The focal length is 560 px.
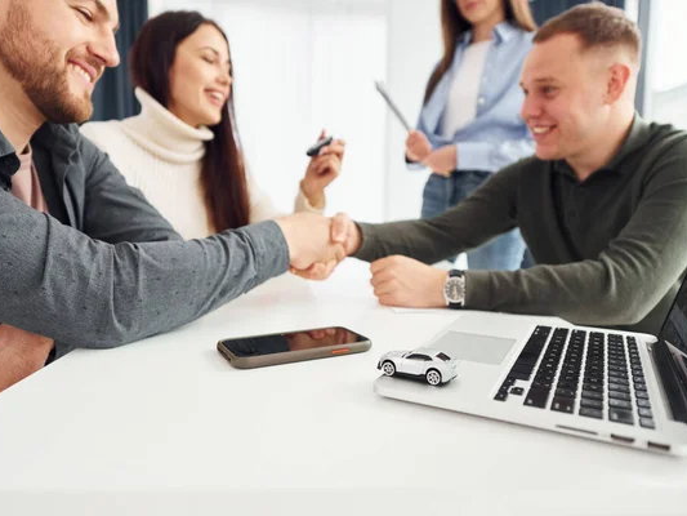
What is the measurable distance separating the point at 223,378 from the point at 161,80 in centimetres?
139

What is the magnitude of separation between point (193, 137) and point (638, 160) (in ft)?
3.94

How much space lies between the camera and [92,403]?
0.52 meters

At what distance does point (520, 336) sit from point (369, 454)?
382mm

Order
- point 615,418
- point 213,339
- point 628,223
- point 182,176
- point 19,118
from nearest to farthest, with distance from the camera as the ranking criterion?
point 615,418 < point 213,339 < point 19,118 < point 628,223 < point 182,176

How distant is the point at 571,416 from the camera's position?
1.48ft

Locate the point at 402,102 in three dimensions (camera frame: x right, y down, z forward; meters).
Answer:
(0.40, -1.05, 3.78)

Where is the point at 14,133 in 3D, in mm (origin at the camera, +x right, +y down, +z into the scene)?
(-548, -207, 910)

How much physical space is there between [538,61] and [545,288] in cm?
57

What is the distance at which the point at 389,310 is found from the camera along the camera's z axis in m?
0.95

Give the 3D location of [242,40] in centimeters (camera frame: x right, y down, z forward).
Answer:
(-67, -145, 369)

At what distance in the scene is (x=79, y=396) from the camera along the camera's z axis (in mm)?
538

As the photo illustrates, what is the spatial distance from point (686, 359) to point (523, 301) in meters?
0.39

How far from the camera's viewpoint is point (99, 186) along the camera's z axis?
3.50 feet

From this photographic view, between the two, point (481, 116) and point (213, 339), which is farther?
point (481, 116)

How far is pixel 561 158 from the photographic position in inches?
50.7

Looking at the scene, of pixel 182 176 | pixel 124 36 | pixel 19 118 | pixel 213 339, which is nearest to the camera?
pixel 213 339

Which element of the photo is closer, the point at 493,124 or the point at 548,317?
the point at 548,317

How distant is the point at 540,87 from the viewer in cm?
127

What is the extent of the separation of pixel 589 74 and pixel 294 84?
2.85 meters

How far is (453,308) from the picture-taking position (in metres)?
0.98

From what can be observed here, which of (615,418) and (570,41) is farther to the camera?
(570,41)

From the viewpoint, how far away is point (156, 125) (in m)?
1.69
